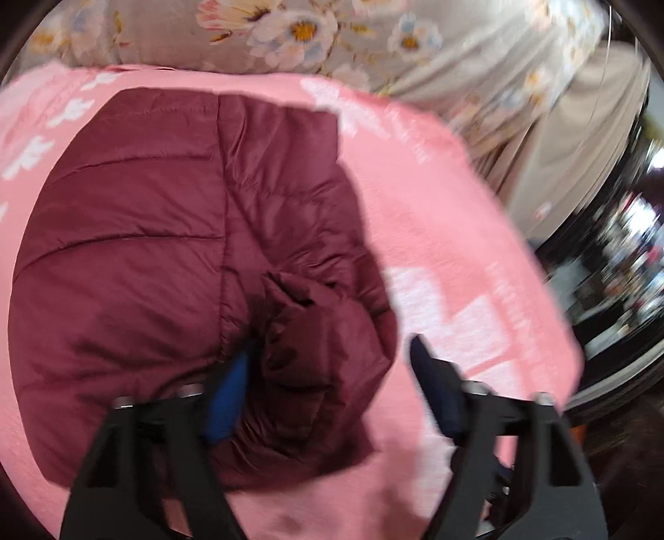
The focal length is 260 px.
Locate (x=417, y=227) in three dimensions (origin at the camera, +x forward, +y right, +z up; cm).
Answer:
(36.4, 12.9, 6.3)

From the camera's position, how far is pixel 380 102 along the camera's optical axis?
2.119ft

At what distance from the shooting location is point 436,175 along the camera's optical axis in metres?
0.535

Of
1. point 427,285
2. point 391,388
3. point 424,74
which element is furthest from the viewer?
point 424,74

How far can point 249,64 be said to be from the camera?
1.554 ft

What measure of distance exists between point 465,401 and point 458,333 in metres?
0.249

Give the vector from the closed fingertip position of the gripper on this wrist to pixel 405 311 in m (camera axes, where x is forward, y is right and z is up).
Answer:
(0.135, 0.080, -0.010)

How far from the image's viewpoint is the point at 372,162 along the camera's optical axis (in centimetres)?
43.1

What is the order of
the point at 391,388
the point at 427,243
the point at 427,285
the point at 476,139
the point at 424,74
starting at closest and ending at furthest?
the point at 391,388 → the point at 427,285 → the point at 427,243 → the point at 424,74 → the point at 476,139

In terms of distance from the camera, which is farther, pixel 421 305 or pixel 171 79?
pixel 171 79

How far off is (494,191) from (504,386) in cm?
88.3

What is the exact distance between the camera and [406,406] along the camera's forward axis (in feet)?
0.664

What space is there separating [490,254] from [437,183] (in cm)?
19.6

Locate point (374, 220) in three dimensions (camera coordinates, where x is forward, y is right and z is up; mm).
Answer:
(331, 57, 66)

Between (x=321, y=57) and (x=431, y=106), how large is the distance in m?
0.400

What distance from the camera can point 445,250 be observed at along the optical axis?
363 mm

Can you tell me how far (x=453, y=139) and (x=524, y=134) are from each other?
0.958 feet

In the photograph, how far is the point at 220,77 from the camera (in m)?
0.424

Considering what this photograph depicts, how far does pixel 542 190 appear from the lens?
29.07 inches

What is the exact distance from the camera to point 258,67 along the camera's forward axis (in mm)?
493

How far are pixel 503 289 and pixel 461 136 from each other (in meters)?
0.681

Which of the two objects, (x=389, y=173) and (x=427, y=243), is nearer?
(x=427, y=243)

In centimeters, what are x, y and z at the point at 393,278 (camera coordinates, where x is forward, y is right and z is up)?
(28.4, 7.0, -1.0)

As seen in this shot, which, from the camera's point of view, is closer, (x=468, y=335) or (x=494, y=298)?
(x=468, y=335)

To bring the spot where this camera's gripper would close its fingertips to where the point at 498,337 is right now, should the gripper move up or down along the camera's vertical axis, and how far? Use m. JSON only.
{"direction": "down", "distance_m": 0.065}

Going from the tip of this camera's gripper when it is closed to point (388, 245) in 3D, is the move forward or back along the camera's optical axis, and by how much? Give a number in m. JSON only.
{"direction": "forward", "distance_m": 0.184}

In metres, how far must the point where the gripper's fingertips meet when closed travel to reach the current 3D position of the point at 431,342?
0.172
